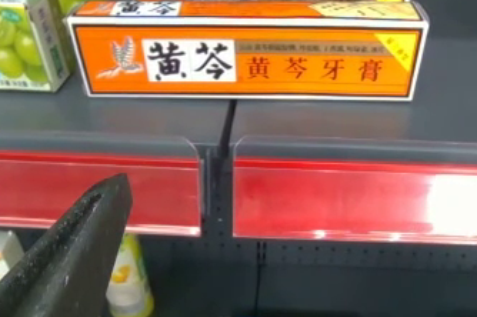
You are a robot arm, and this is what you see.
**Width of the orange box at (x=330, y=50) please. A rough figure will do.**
5 centimetres

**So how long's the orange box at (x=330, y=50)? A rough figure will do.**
19 centimetres

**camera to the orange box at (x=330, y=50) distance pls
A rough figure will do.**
25 centimetres

